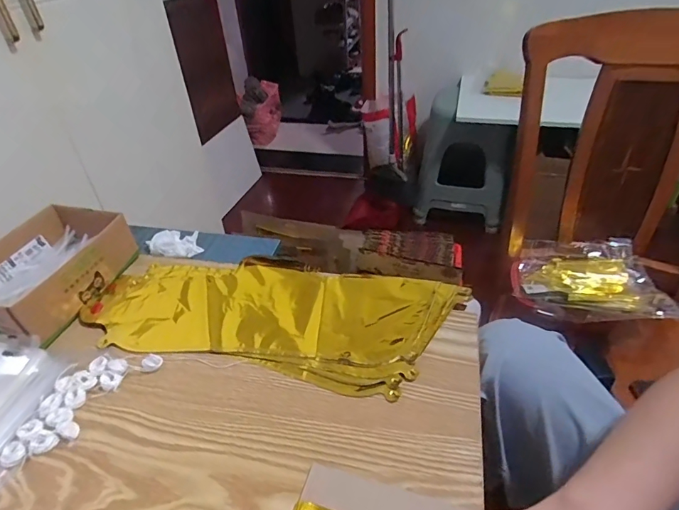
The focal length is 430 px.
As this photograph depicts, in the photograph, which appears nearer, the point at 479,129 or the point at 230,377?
the point at 230,377

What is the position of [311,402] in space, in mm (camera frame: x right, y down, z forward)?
(-28, 143, 421)

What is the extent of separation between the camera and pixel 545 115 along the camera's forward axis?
1.51m

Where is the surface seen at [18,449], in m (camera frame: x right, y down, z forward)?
(-0.292, 0.177, 0.390)

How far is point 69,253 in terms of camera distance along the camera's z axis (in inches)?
23.51

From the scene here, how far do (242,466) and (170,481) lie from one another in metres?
0.06

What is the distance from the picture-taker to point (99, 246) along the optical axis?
54.1cm

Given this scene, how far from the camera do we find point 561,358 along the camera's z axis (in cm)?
46.1

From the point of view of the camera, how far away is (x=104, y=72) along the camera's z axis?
4.504 feet

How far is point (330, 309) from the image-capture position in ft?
1.65

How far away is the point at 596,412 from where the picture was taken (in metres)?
0.42

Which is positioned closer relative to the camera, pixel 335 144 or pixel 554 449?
pixel 554 449

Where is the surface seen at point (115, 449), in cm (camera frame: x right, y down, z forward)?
(-20.5, 17.7, 39.3)

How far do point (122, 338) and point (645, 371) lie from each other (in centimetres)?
90.6

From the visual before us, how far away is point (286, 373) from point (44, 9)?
1.37m

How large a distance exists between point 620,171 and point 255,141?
2282mm

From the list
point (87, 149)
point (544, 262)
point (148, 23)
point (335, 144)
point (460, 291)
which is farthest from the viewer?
point (335, 144)

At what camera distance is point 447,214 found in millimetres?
2044

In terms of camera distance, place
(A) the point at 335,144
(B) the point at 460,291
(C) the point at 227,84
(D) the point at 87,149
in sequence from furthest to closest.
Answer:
(A) the point at 335,144 → (C) the point at 227,84 → (D) the point at 87,149 → (B) the point at 460,291

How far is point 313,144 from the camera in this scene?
276.1cm

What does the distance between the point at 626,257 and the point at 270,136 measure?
226.0 cm

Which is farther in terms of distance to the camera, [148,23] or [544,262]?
[148,23]

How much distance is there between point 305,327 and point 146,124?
135.8 centimetres
